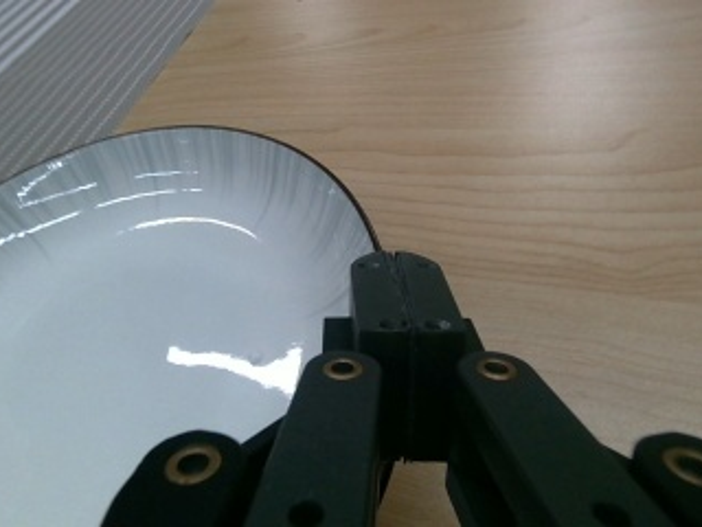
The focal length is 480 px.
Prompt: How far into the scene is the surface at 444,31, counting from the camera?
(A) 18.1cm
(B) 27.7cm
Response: B

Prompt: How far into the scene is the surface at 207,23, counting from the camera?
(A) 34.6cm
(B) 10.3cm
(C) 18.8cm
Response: A

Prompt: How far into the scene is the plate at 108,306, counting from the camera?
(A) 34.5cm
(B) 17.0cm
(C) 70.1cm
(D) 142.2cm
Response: B

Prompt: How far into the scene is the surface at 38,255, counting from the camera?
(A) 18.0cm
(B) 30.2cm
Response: A

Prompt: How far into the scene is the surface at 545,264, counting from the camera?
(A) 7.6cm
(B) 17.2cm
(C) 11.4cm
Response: B

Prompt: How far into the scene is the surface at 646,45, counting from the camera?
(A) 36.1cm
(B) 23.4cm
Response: B

